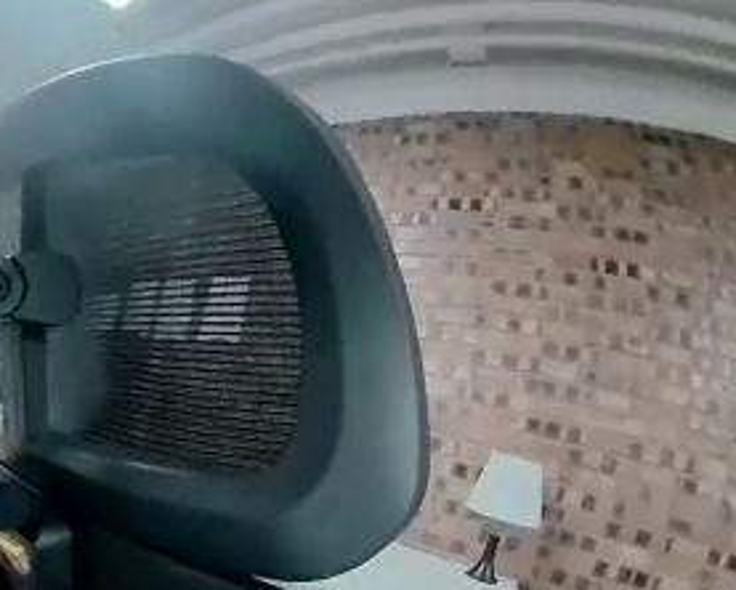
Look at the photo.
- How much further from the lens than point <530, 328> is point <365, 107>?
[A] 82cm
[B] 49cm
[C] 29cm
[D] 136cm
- B
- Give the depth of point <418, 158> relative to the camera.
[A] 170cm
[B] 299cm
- A
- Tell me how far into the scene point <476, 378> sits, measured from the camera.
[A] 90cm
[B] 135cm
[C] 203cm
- B
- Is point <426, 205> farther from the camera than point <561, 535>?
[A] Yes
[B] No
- A
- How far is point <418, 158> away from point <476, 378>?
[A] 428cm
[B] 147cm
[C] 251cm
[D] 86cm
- D
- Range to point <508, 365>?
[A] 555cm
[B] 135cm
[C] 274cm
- B
